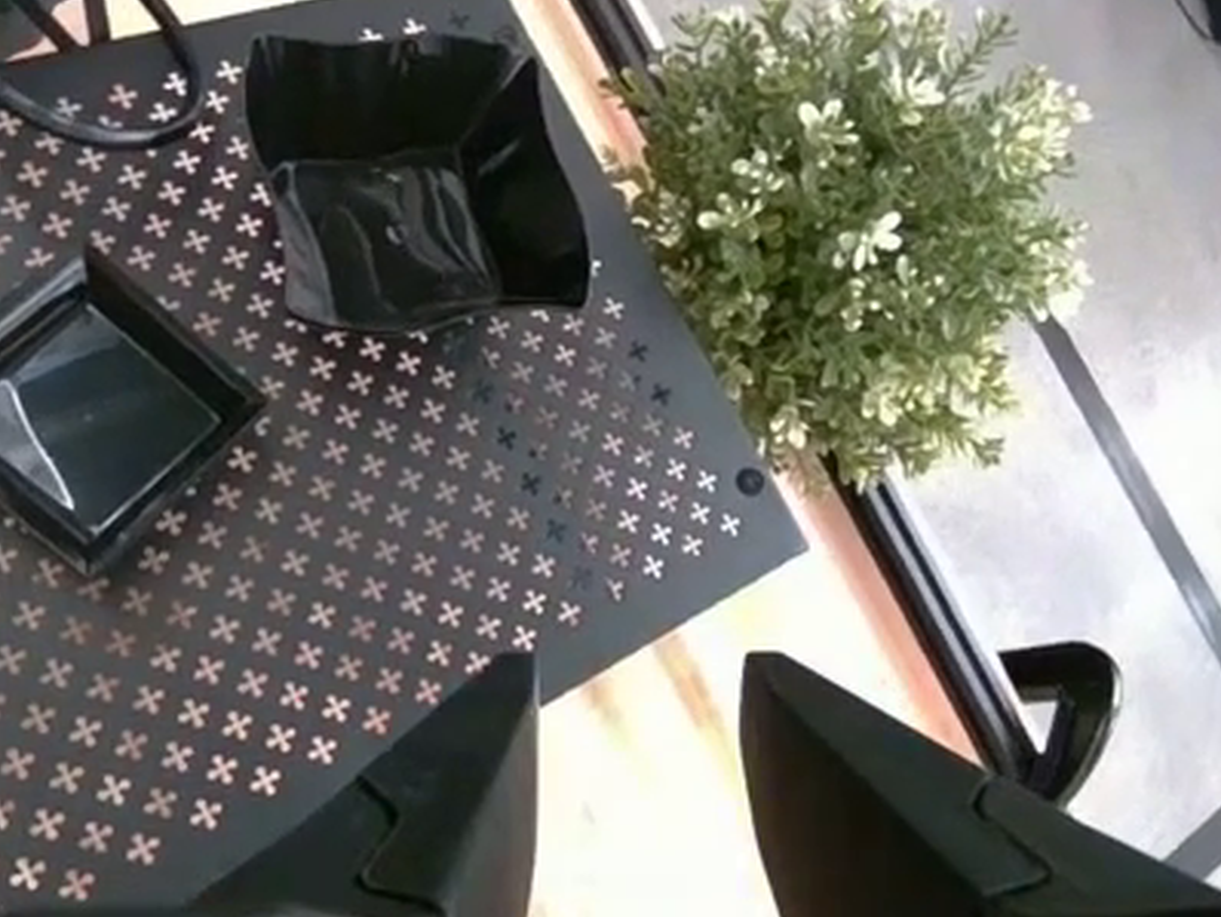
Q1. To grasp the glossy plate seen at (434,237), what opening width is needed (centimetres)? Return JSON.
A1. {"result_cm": 8.2}

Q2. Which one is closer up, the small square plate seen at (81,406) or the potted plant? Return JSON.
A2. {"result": "small square plate"}

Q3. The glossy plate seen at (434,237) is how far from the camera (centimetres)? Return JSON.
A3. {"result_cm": 30.7}

